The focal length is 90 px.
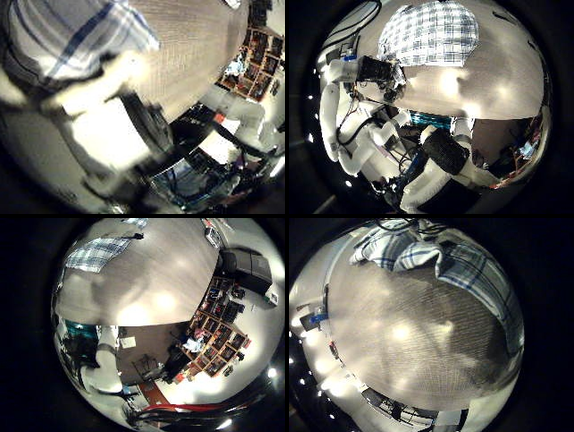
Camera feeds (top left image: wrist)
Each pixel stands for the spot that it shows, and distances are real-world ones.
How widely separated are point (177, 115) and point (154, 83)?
11.4 cm

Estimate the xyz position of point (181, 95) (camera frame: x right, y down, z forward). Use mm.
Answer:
(58, -15, 140)

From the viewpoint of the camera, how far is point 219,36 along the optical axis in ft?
0.333

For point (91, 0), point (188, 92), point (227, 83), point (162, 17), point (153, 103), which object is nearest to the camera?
point (91, 0)

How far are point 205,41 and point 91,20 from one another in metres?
0.138

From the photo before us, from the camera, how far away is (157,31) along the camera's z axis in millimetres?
54

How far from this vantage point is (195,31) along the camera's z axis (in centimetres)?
7.0

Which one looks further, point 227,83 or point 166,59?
point 227,83

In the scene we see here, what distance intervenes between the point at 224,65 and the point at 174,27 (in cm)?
26.3

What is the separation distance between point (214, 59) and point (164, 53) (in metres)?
0.142

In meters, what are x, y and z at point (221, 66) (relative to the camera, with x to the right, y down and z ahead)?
(0.205, -0.079, 0.184)

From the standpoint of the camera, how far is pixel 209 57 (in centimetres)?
12.2

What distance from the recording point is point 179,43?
71 mm

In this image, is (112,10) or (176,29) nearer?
(112,10)

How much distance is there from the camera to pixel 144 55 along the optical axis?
6.5 centimetres

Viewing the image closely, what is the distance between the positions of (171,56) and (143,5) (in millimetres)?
54

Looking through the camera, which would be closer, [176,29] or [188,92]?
[176,29]

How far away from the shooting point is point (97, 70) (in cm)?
6.1

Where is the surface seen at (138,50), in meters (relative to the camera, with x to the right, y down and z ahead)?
(-0.003, -0.039, 0.059)

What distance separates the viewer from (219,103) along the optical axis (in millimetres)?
291

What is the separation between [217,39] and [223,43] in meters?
0.051

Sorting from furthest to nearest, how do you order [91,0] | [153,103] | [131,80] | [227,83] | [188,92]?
[227,83]
[188,92]
[153,103]
[131,80]
[91,0]

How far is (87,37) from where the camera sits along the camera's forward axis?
3.9 cm
